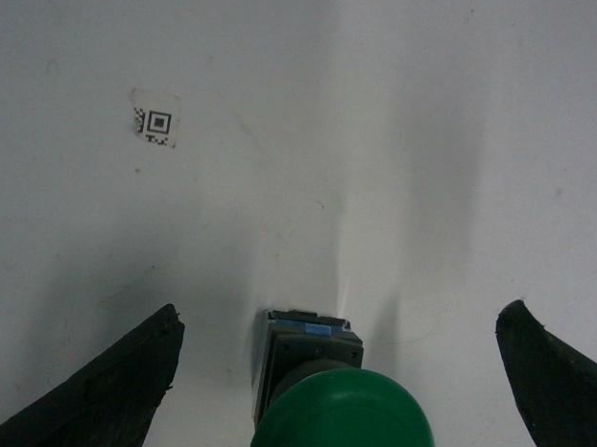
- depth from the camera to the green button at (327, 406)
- About 3.0 in.
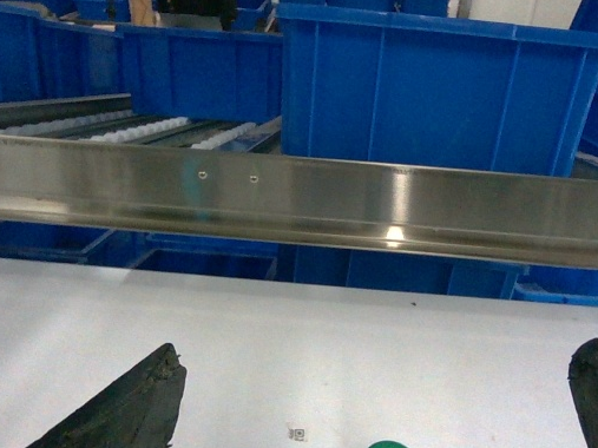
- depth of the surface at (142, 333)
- About 20.5 in.
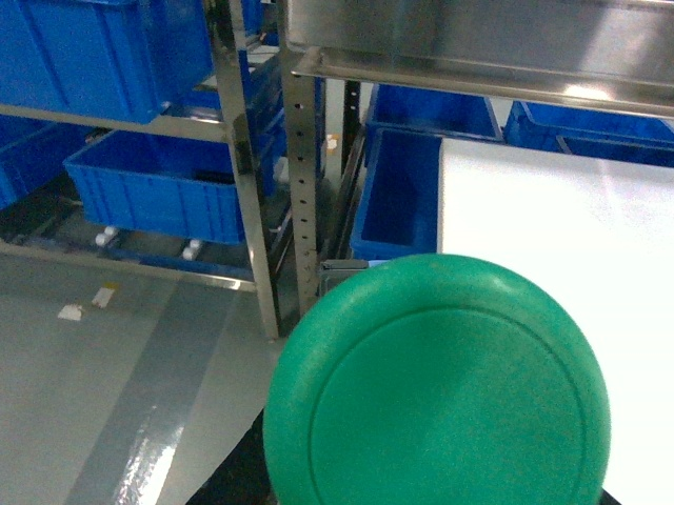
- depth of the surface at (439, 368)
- About 2.8 in.
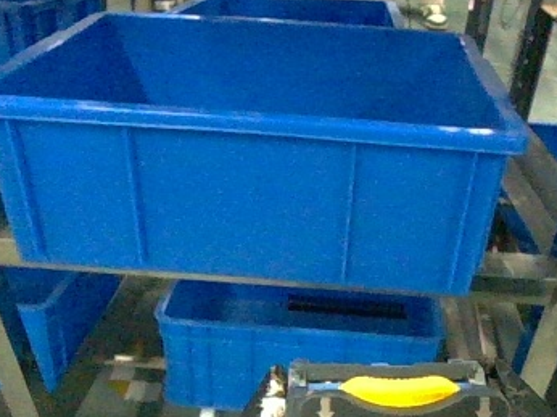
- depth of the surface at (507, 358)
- About 43.3 in.
